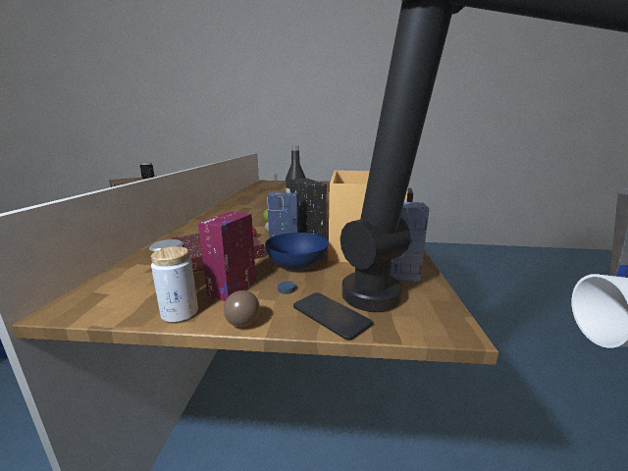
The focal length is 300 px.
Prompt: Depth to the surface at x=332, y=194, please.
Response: around 79.3 cm

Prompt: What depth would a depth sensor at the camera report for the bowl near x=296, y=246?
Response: around 88.8 cm

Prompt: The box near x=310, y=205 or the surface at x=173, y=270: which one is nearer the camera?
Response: the surface at x=173, y=270

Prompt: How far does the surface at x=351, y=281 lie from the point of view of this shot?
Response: around 66.6 cm

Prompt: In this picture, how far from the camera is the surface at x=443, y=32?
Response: around 44.2 cm

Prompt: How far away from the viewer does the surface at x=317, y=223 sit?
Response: around 95.9 cm

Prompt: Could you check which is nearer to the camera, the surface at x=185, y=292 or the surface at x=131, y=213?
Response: the surface at x=185, y=292

